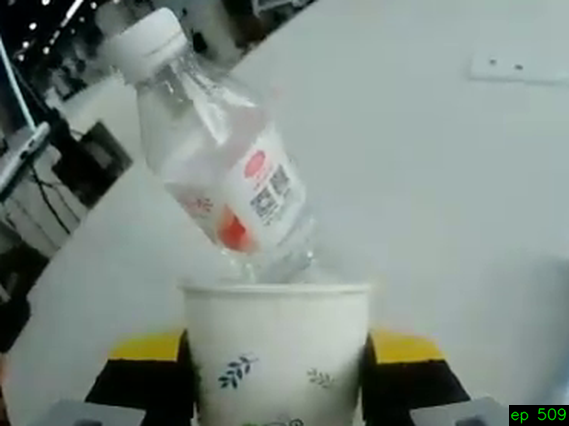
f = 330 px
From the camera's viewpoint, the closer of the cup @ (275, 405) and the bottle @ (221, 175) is the cup.
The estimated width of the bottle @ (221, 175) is 5.6 cm.
